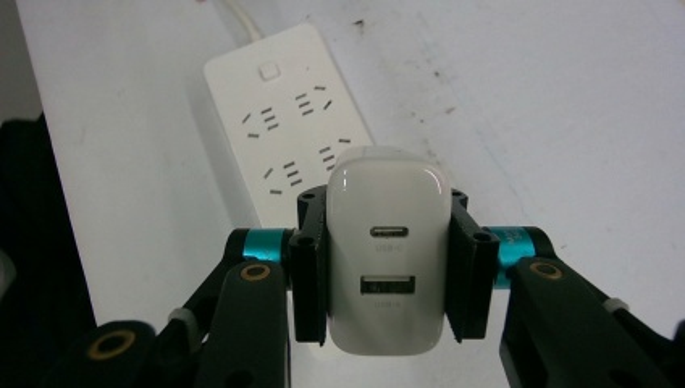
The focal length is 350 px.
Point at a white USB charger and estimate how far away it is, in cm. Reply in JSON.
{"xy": [385, 249], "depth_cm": 8.7}
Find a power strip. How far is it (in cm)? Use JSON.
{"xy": [286, 122], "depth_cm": 23.5}
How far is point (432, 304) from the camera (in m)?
0.09
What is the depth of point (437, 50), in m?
0.28
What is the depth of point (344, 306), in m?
0.09
